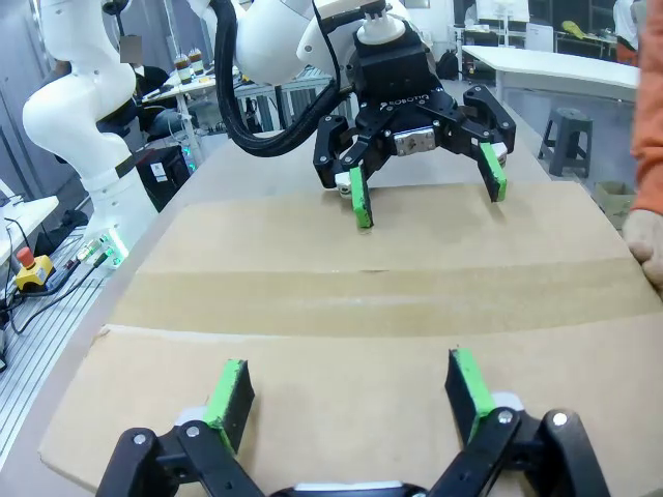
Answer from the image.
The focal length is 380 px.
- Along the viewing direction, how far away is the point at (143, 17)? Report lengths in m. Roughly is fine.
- About 3.47 m
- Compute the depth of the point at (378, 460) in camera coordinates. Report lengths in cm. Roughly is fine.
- About 12 cm
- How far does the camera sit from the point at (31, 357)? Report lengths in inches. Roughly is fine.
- About 20 in
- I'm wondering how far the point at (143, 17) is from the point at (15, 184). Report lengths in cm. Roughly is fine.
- About 258 cm
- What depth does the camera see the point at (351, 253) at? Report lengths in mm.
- About 220 mm
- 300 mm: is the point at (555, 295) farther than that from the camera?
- Nope
